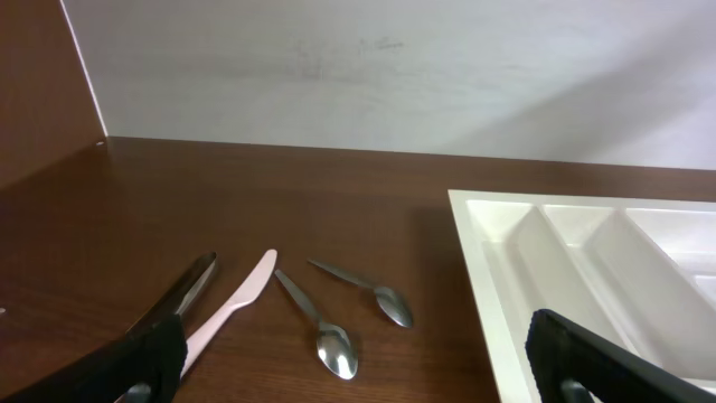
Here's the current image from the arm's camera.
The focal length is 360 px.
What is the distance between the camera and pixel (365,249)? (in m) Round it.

0.39 meters

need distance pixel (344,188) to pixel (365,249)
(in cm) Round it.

14 centimeters

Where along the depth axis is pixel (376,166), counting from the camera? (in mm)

570 millimeters

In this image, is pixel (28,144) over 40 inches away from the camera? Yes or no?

no

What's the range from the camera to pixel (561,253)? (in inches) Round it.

13 inches

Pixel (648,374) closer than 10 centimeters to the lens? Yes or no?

yes

